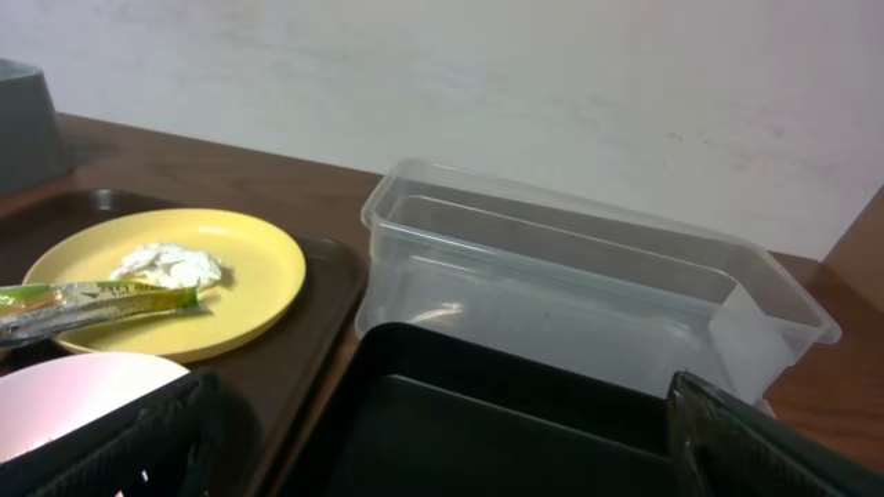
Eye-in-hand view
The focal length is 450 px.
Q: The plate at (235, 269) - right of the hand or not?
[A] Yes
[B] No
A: [B]
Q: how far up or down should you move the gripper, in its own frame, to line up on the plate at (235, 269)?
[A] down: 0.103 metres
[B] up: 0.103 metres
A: [A]
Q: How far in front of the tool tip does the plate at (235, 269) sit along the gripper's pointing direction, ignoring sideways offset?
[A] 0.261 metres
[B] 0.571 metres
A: [A]
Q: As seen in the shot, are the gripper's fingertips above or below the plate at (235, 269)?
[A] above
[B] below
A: [B]
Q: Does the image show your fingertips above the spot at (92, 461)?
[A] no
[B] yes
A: [B]
